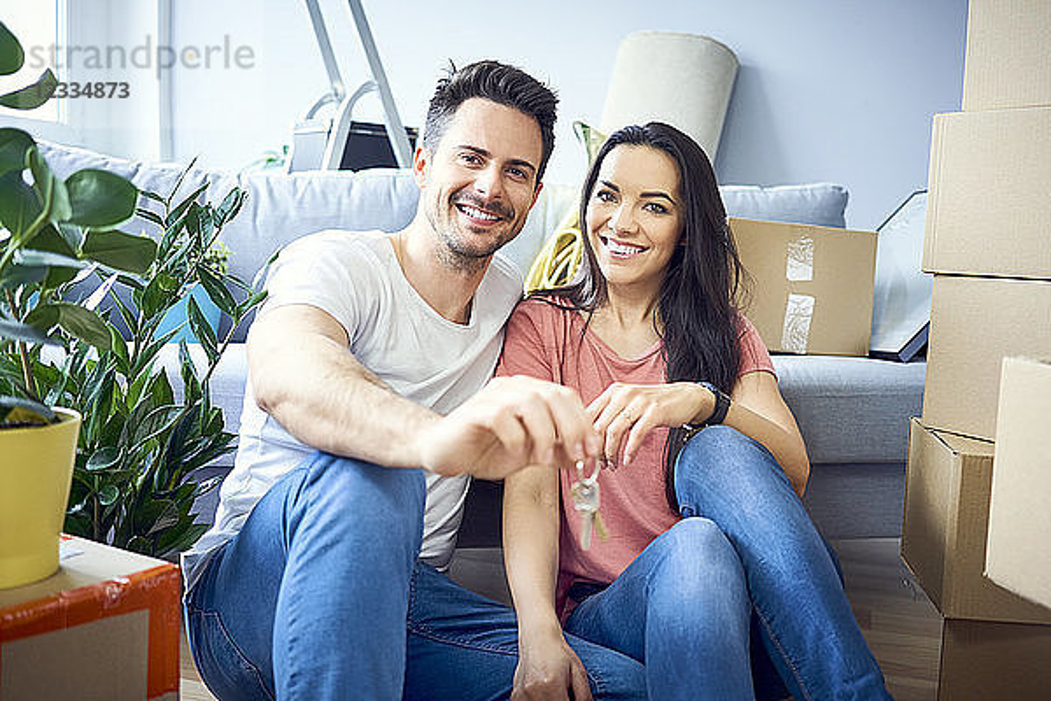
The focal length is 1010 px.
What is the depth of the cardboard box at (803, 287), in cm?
208.0
